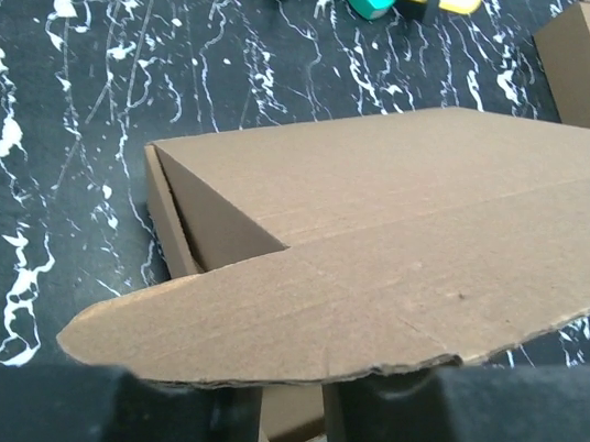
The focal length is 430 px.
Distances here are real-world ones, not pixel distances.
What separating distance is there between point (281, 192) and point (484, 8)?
48.0 centimetres

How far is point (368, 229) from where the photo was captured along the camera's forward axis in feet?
0.398

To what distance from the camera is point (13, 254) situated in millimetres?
265

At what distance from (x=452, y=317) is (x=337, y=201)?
74 millimetres

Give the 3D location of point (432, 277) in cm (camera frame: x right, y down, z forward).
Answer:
(3.0, 1.2, 9.3)

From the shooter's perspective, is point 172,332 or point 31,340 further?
point 31,340

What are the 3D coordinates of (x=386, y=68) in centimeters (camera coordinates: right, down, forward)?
(9.0, -14.8, 42.5)

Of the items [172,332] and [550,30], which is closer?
[172,332]

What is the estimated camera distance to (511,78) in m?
0.495

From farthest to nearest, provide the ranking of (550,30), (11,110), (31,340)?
(550,30), (11,110), (31,340)

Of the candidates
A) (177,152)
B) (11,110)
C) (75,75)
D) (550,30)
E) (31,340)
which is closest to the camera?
(177,152)

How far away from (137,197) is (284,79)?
163 mm

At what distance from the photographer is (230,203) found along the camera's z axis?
15.4 centimetres

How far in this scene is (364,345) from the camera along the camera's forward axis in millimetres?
71

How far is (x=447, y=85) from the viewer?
452 millimetres

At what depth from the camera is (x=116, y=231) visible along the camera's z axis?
0.955ft

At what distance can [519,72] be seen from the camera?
0.504m

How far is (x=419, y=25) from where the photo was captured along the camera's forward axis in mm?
460

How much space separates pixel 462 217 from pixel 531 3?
0.563m

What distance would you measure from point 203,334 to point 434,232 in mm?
69

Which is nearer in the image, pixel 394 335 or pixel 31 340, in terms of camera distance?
pixel 394 335

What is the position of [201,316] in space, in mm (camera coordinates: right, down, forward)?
(-18, 19, 84)

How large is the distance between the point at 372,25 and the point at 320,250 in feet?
1.269
